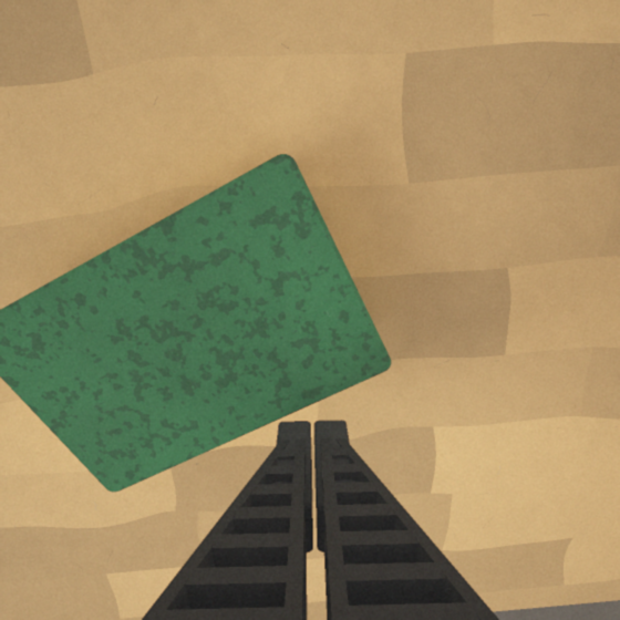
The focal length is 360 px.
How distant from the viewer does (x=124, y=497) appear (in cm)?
15.8

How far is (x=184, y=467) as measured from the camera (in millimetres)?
153

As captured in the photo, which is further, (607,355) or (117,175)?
(607,355)

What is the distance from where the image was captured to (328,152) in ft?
0.369

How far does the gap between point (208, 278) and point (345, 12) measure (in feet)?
0.273

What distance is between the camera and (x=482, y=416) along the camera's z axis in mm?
149

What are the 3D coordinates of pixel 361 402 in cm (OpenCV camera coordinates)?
(2.1, 3.7, 14.5)

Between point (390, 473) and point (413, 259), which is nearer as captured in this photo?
point (413, 259)

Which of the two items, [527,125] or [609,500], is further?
[609,500]

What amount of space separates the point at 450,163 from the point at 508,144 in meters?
0.019

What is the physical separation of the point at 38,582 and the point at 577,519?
0.855ft

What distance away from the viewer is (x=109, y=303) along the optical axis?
0.312 ft

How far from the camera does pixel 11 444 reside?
14.6 centimetres

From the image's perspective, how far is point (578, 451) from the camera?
0.157 meters

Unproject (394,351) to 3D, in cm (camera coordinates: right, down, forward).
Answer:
(3.2, 1.6, 13.7)

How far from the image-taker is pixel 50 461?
0.150 m

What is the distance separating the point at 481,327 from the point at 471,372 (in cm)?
1.9
